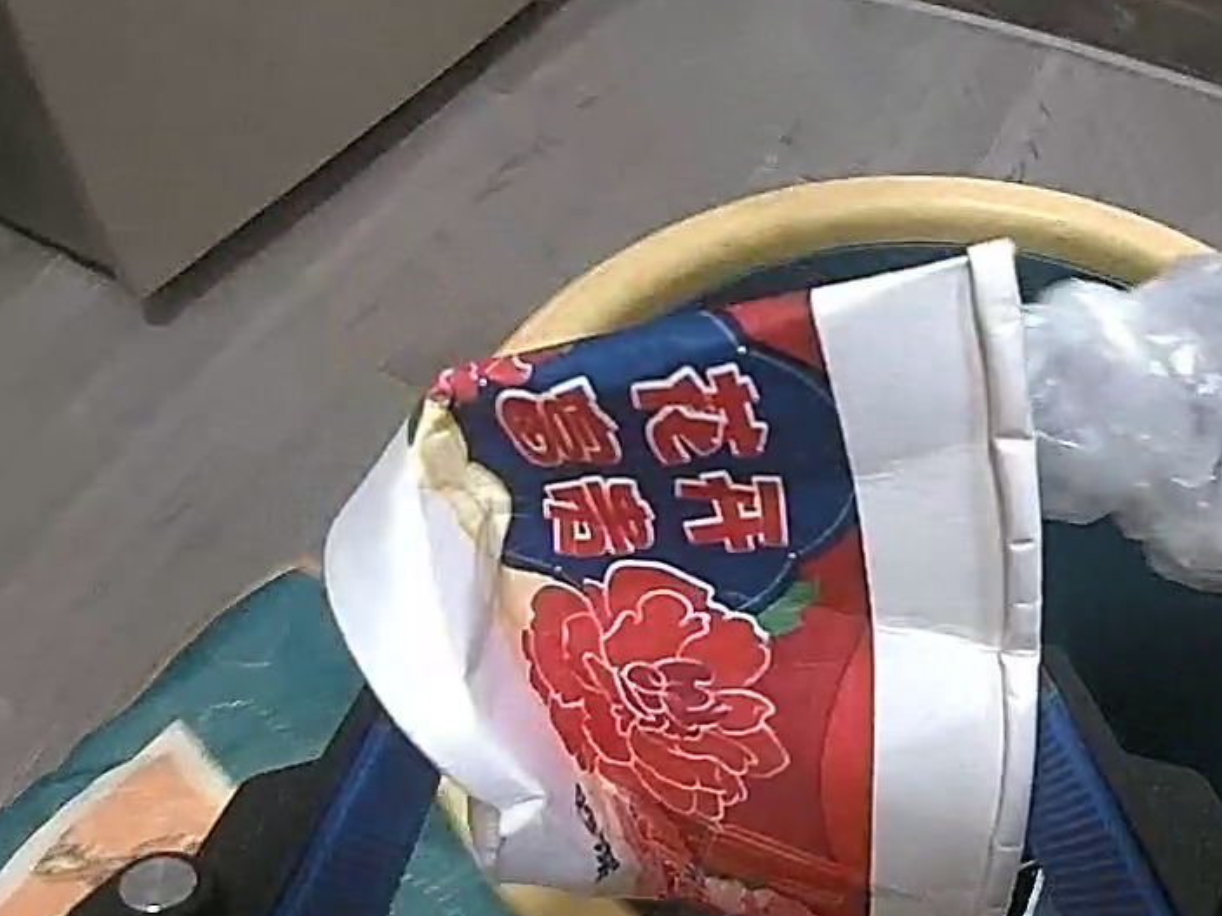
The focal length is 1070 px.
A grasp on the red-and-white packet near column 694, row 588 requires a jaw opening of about 7 cm.
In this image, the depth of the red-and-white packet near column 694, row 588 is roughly 11 cm.
